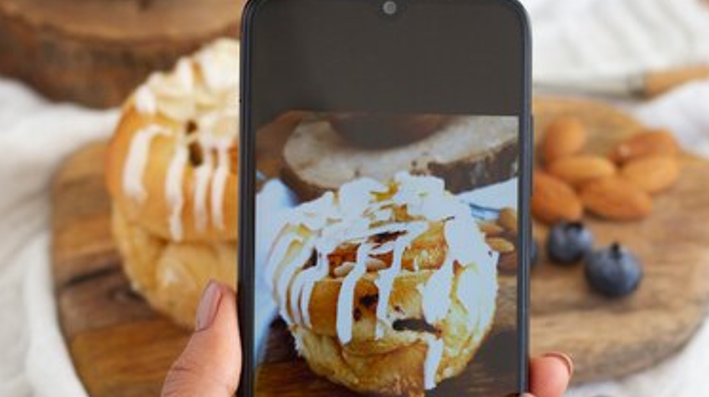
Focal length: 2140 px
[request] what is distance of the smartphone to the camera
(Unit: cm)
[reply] around 62.6 cm
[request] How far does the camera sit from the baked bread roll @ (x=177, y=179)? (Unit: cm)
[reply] around 70.7 cm
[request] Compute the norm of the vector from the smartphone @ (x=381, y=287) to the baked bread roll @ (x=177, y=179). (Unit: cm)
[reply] around 11.2 cm
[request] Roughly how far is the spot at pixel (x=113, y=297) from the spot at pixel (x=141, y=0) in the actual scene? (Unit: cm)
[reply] around 17.1 cm
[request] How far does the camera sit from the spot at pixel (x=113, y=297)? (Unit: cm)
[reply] around 73.8 cm
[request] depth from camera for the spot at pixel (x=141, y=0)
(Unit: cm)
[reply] around 85.9 cm
